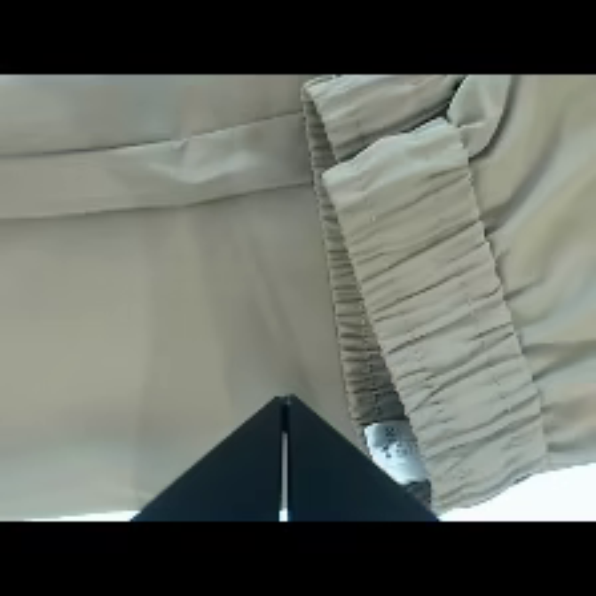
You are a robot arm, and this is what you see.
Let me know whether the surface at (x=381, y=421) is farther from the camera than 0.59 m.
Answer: No.
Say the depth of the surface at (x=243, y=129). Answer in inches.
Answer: It's roughly 11.1 in from the lens.
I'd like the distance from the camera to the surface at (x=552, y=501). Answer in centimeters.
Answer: 31.4 cm or so.
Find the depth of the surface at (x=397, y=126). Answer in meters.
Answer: The depth is 0.248 m.
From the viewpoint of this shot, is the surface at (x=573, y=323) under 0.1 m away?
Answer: No.
